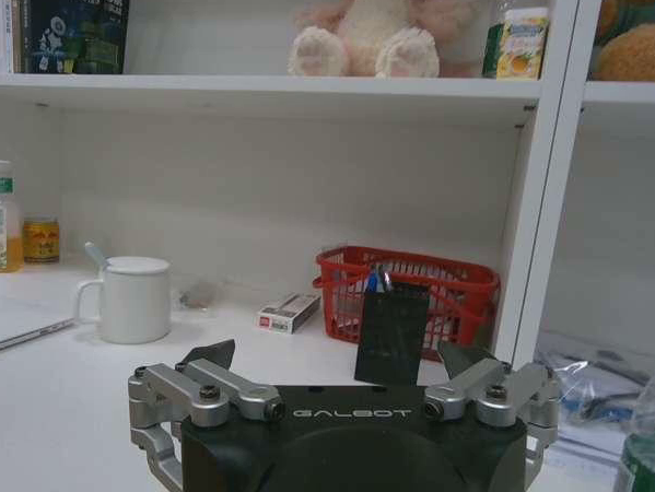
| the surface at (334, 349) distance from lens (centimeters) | 59 |
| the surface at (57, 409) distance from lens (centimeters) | 38 |
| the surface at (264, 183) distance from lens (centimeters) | 81 |
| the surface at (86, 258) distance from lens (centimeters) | 95 |
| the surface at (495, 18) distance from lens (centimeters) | 53 |
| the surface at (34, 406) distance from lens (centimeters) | 38 |
